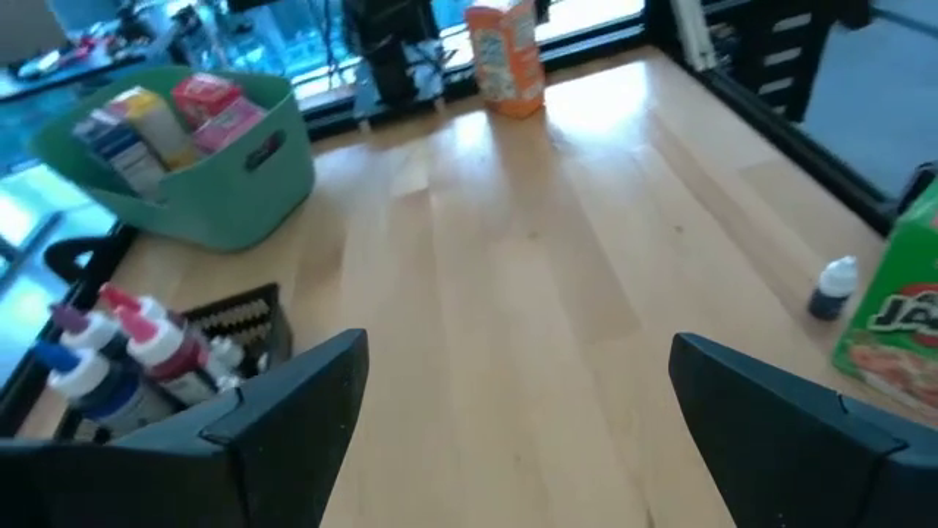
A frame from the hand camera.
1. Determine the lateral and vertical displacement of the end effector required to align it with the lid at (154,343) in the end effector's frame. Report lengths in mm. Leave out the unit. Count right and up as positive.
(-211, -90)
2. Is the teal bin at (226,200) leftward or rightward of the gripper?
left
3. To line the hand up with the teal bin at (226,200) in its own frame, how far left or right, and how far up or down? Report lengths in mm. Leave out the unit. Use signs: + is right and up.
(-254, -40)
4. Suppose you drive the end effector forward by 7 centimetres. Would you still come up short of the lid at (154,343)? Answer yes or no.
Yes.
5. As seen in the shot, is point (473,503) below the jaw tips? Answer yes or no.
Yes.
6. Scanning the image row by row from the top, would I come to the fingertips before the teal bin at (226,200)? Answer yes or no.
No.
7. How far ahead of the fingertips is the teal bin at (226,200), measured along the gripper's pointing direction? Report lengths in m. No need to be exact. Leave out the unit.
0.36
